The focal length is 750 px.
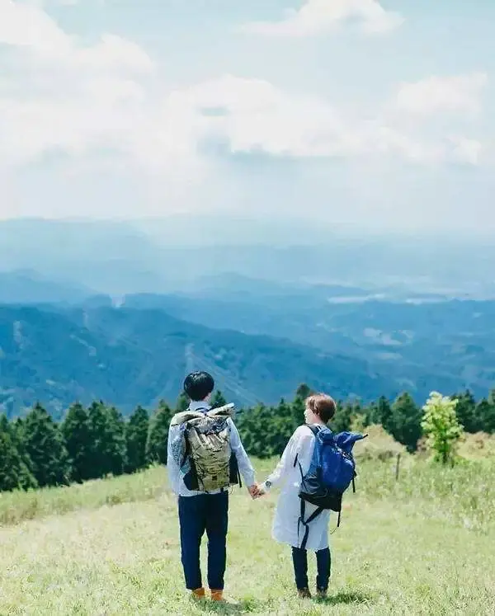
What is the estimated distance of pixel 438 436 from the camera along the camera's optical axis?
4244 centimetres

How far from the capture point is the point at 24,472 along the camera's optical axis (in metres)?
61.2

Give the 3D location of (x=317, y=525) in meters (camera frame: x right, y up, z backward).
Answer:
(0.78, -2.45, -8.48)

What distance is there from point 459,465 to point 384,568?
23.0 metres

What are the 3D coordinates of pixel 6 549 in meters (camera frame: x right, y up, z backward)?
(-4.14, -4.15, -12.95)

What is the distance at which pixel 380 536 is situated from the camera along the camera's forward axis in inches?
580

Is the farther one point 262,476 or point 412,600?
point 262,476

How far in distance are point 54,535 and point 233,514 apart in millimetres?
4524

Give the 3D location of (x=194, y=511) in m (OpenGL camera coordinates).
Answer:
(-0.58, -2.23, -8.26)

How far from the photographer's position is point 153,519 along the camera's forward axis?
672 inches

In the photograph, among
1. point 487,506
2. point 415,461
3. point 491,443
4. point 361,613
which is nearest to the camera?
point 361,613

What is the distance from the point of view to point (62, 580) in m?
9.56

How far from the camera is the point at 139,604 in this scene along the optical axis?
805cm

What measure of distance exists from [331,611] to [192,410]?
2470 millimetres

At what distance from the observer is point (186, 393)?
26.2ft

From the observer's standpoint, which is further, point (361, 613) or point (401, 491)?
point (401, 491)

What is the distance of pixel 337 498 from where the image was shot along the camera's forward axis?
8.25 meters

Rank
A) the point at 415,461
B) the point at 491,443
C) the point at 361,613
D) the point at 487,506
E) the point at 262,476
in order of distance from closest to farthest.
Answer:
1. the point at 361,613
2. the point at 487,506
3. the point at 262,476
4. the point at 415,461
5. the point at 491,443

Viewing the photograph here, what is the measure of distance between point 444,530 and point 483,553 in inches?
114

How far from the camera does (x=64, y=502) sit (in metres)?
22.0

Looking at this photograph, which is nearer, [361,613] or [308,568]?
[361,613]

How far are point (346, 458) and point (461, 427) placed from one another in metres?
37.0

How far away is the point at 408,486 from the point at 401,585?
14.1m
